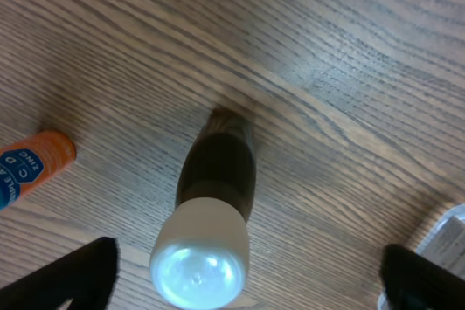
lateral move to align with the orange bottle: 11.8 centimeters left
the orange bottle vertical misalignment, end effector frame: 0.3 centimeters up
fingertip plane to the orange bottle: 5.2 centimeters
